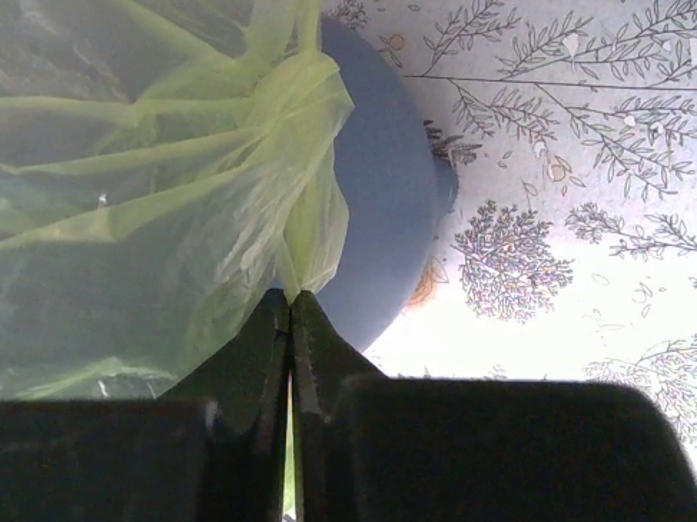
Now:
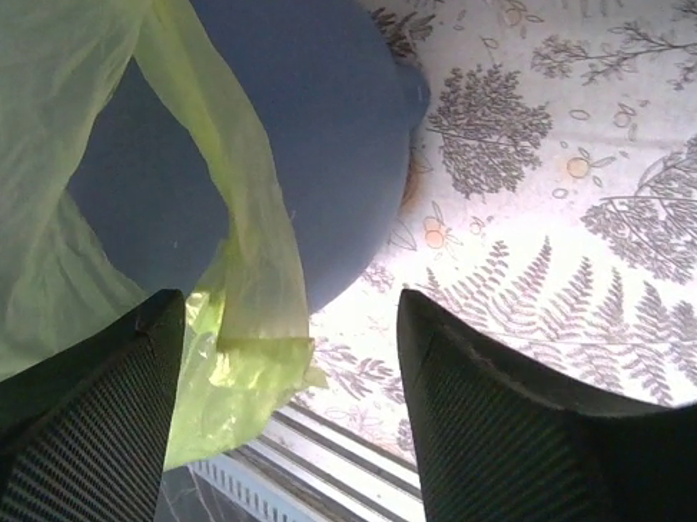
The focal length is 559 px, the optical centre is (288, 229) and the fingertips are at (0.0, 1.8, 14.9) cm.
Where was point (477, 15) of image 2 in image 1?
[523, 159]
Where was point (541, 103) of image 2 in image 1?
[567, 258]
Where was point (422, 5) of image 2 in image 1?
[471, 132]
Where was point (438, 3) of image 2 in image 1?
[487, 136]
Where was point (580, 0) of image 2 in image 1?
[624, 180]
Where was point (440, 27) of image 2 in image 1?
[483, 158]
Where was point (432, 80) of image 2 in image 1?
[466, 203]
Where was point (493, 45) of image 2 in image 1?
[532, 191]
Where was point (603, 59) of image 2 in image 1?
[634, 239]
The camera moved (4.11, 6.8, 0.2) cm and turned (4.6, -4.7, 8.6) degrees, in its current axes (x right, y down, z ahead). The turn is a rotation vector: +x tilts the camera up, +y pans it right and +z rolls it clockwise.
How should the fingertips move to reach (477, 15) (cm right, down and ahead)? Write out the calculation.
Same point in image 1: (523, 159)
Lens distortion: small
Without the rotation = (523, 159) rotated by (-4.6, 4.7, -8.6) degrees = (566, 164)
Shift in y = 164 - 15 = 149 px
Pixels from centre = 164 - 229 = -65 px
Depth = (focal length * move down - pixels from centre * move ahead) / shift = (559 * 6.8 - (-65) * 0.2) / 149 = (3801.2 - (-13)) / 149 = 3814.2 / 149 = 25.6 cm
Right of the camera ≈ 8.8 cm
Down from the camera ≈ -9.9 cm
Offset = (right, down, depth) - fingertips = (8.8, -9.9, 25.6) - (0.0, 1.8, 14.9) = (8.8, -11.7, 10.7) cm
If I closed now, would that point be between the fingertips? no
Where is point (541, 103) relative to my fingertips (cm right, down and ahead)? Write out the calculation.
Same point in image 1: (567, 258)
Lens distortion: small
Without the rotation = (567, 258) rotated by (-4.6, 4.7, -8.6) degrees = (633, 258)
Shift in y = 258 - 103 = 155 px
Pixels from centre = 258 - 229 = 29 px
Depth = (focal length * move down - pixels from centre * move ahead) / shift = (559 * 6.8 - 29 * 0.2) / 155 = (3801.2 - 5.8) / 155 = 3795.4 / 155 = 24.5 cm
Right of the camera = (x - centre x) * depth / focal length = (541 - 288) * 24.5 / 559 = 11.1 cm
Down from the camera = (y - centre y) * depth / focal length = (103 - 229) * 24.5 / 559 = -5.5 cm
Offset = (right, down, depth) - fingertips = (11.1, -5.5, 24.5) - (0.0, 1.8, 14.9) = (11.1, -7.3, 9.6) cm
If I closed now, would that point be between the fingertips? no
